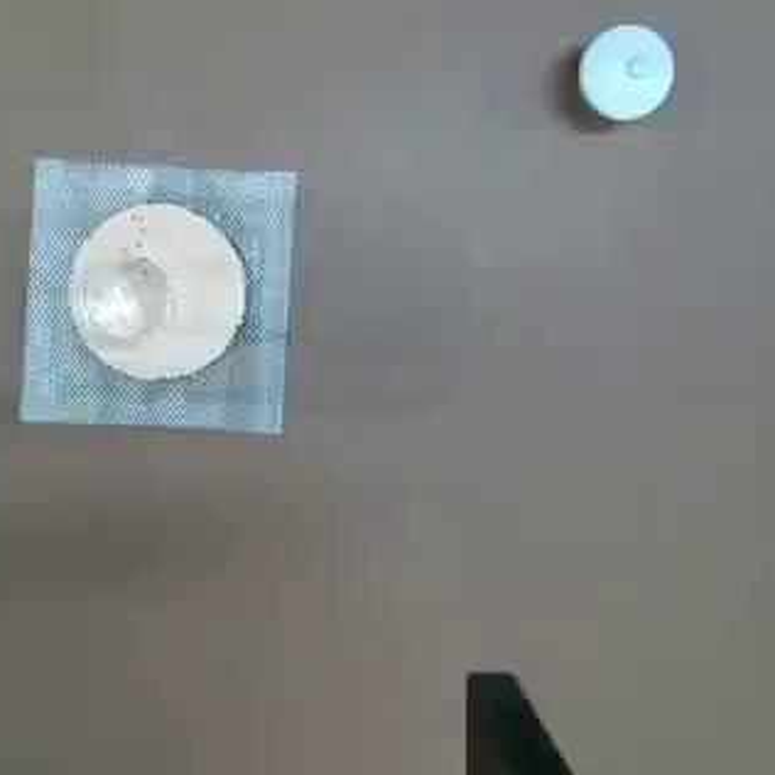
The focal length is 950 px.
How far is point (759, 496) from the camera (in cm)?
57.3
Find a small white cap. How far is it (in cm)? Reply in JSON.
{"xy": [629, 64], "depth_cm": 52.8}
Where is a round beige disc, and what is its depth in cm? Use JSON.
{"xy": [155, 295], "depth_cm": 44.4}
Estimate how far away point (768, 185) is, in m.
0.559
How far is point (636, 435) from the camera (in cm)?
57.3
